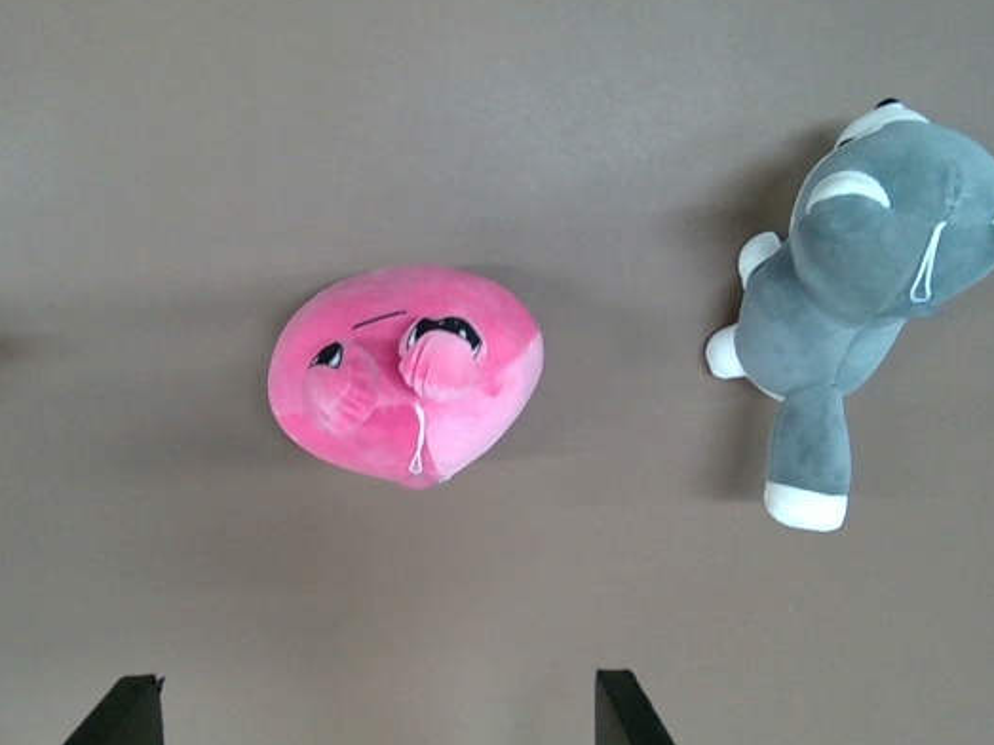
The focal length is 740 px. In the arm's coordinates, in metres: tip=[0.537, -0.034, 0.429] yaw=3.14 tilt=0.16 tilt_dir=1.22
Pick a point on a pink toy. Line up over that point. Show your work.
Pink toy: pixel (400, 375)
Where the gripper would land: (429, 403)
Gap right in the image ≈ -0.019 m
Gap up in the image ≈ 0.009 m
Image right, in the arm's axes = (cos(yaw), sin(yaw)) = (cos(3.14), sin(3.14)) = (-1.000, 0.002)
Image up, in the arm's axes = (-sin(yaw), cos(yaw)) = (-0.002, -1.000)
Move = gap right * image right + gap up * image up = -0.019 * (-1.000, 0.002) + 0.009 * (-0.002, -1.000) = (0.019, -0.009) m
Target = tip + move = (0.537, -0.034) + (0.019, -0.009) = (0.556, -0.043) m
Length of the move = sqrt(0.019^2 + (-0.009)^2) = 0.021 m
Lined up to begin with (within 0.02 m)? 0.021 >= 0.02, so no
